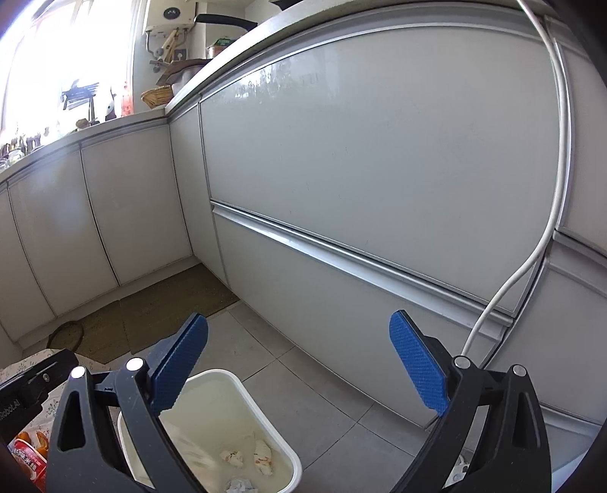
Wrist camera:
Estimate the distance from the camera to pixel (442, 103). 6.3 inches
Is the camera more than 20 inches away from pixel (145, 146)? Reply YES or NO. YES
Camera distance of pixel (247, 126)? 15.6 inches
For this image, determine the depth of pixel (292, 123). 12.3 inches
